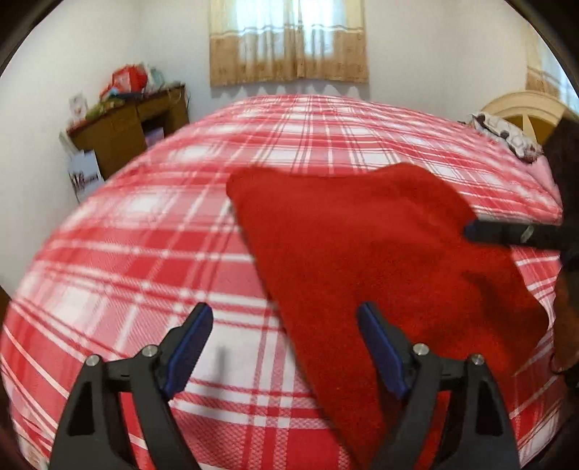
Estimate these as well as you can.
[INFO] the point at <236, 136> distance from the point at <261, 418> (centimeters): 47.1
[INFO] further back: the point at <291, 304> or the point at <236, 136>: point at <236, 136>
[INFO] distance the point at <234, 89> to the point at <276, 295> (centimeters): 228.8
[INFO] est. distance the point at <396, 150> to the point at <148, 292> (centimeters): 45.4
